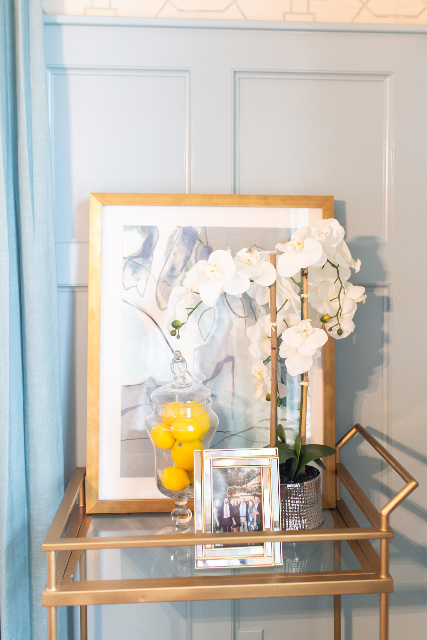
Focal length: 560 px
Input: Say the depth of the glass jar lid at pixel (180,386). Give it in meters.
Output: I'd estimate 1.146 meters.
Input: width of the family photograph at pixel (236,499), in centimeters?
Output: About 8.8 centimeters.
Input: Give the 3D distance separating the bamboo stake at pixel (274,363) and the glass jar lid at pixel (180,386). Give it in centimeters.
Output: Around 19.9 centimeters.
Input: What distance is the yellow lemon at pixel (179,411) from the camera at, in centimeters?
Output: I'd estimate 110.3 centimeters.
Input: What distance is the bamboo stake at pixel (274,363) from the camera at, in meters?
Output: Looks like 1.091 meters.
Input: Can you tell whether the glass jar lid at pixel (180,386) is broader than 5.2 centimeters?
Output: Yes
